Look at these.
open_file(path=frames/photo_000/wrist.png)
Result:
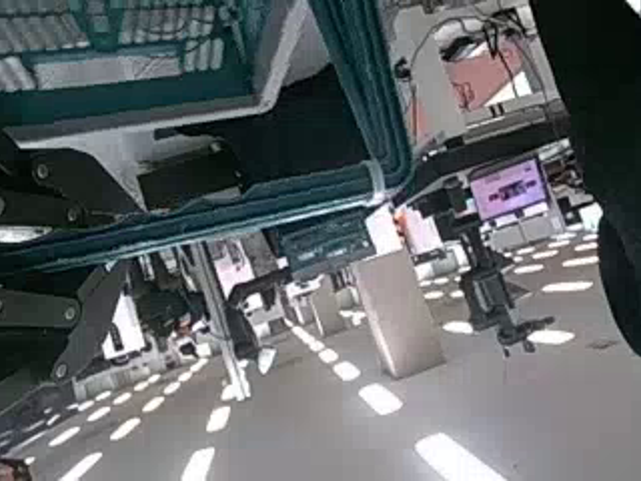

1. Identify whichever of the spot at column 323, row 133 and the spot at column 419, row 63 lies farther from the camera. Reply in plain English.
The spot at column 323, row 133 lies farther out.
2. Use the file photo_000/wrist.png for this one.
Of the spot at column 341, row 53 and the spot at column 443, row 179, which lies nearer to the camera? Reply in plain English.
Going with the spot at column 341, row 53.
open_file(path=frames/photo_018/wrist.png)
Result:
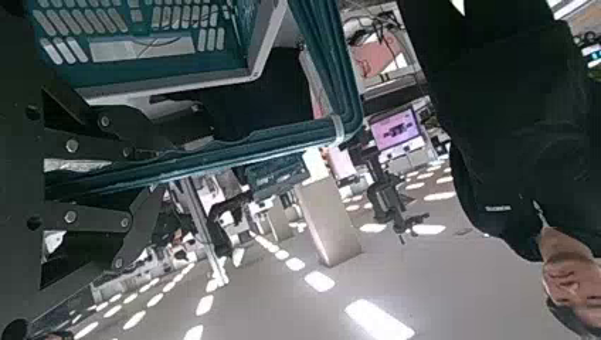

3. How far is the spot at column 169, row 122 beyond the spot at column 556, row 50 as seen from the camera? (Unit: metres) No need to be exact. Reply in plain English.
Something like 1.7 m.
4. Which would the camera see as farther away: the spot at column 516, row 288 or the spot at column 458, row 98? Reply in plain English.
The spot at column 516, row 288, I'd say.
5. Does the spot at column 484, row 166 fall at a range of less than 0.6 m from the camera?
Nope
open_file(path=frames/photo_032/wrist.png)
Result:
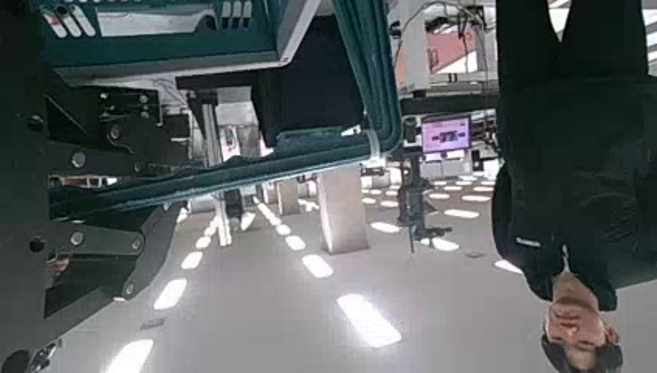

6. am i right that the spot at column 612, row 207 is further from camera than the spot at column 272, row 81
Nope
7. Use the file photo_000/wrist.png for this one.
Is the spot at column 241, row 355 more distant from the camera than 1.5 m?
Yep
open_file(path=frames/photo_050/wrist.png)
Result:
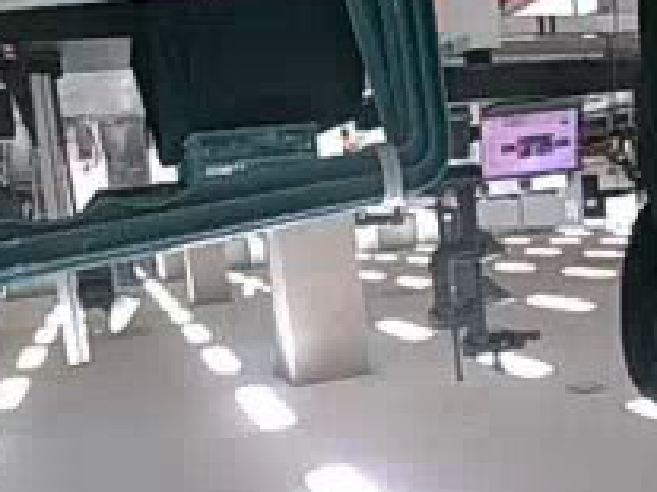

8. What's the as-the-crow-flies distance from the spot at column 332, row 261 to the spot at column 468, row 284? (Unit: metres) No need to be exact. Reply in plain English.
About 3.9 m apart.
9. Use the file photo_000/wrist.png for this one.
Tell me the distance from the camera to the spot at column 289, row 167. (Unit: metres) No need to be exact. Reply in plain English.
The spot at column 289, row 167 sits about 2.2 m away.
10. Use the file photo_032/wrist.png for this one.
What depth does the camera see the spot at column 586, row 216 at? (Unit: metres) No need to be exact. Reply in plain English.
Looks like 1.0 m.
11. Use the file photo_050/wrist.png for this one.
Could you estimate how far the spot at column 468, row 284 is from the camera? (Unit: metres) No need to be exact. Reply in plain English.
The camera is 2.4 m from the spot at column 468, row 284.
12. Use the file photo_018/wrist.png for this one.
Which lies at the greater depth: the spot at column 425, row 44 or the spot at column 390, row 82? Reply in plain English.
The spot at column 390, row 82, I'd say.
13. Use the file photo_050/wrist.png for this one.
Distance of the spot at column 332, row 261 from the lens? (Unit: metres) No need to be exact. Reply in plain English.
It's about 6.3 m away.
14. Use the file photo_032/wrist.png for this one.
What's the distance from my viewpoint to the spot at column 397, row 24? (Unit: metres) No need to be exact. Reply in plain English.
About 2.0 m.
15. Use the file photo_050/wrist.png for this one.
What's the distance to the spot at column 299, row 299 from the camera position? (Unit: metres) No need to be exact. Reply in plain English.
Around 6.2 m.
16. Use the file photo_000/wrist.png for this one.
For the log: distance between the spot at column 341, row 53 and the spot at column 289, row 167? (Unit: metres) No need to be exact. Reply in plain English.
Approximately 2.0 m.
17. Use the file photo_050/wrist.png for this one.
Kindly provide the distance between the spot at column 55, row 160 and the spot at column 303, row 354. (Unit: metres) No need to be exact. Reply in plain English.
3.8 m
